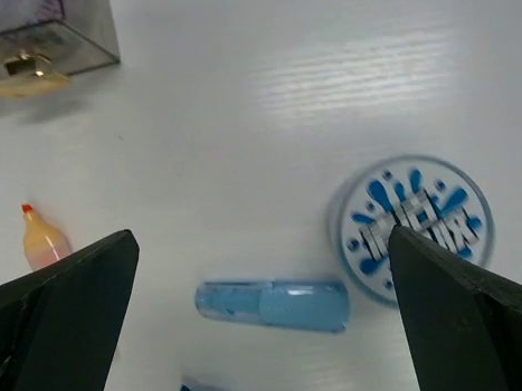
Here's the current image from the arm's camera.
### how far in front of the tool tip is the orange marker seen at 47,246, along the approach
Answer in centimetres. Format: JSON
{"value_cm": 5.3}

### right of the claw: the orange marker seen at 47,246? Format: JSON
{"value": false}

